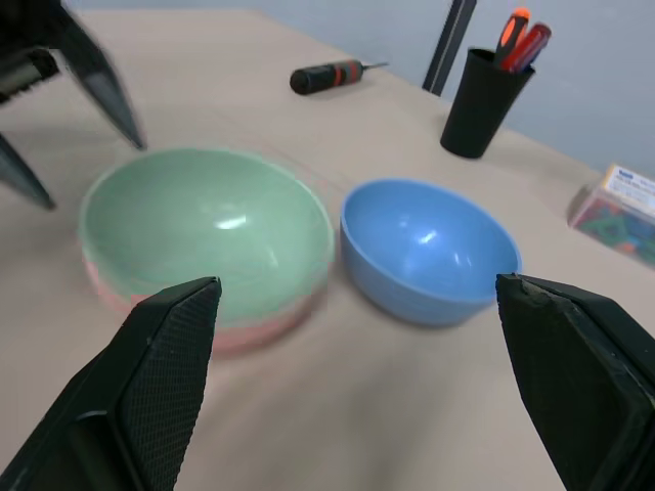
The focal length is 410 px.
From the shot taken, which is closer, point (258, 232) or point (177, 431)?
point (177, 431)

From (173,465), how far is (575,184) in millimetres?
594

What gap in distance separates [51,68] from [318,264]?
0.556 ft

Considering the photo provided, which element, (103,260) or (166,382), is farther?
(103,260)

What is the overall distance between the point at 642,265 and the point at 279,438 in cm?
41.5

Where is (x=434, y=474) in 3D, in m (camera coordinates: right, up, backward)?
(0.058, -0.118, -0.205)

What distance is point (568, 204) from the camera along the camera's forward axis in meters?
0.480

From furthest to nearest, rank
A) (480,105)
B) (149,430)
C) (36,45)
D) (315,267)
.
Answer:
(480,105)
(315,267)
(36,45)
(149,430)

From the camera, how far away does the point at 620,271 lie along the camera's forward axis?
395 mm

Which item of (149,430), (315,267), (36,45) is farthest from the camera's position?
(315,267)

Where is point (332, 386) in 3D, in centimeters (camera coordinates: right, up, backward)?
(0.6, -8.1, -23.2)

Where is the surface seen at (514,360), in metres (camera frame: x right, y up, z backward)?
(0.044, -0.026, -0.092)

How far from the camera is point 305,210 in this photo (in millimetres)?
281

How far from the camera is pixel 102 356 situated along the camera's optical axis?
0.209 feet

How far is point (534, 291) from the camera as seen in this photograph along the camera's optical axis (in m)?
0.084

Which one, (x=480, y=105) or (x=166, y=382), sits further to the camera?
(x=480, y=105)

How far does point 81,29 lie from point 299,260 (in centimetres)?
17.2

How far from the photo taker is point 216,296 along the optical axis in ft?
0.330

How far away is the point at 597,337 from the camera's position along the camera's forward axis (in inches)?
2.58

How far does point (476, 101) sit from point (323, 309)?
0.339 meters

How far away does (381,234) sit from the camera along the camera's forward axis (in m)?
0.321

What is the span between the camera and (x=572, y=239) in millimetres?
420

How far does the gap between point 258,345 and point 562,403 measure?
0.190 metres
